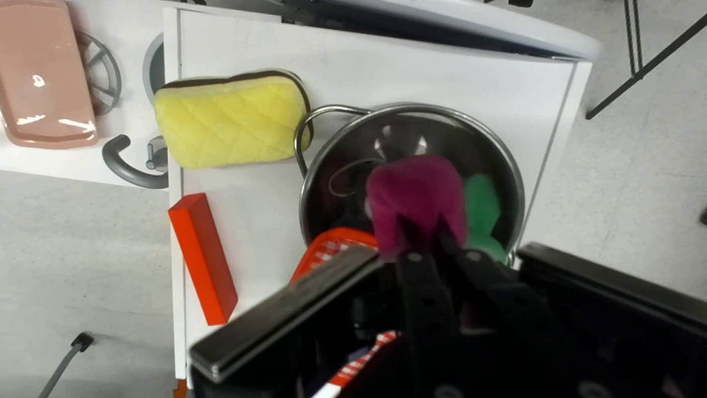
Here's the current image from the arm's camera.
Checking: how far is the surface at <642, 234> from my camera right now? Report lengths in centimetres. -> 113.3
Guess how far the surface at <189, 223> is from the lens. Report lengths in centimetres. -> 26.4
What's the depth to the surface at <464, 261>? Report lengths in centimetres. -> 12.7
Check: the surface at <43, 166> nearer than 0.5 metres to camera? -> No
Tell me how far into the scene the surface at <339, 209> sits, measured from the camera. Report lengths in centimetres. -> 24.4
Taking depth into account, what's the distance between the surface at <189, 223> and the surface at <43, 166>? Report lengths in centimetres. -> 59.9
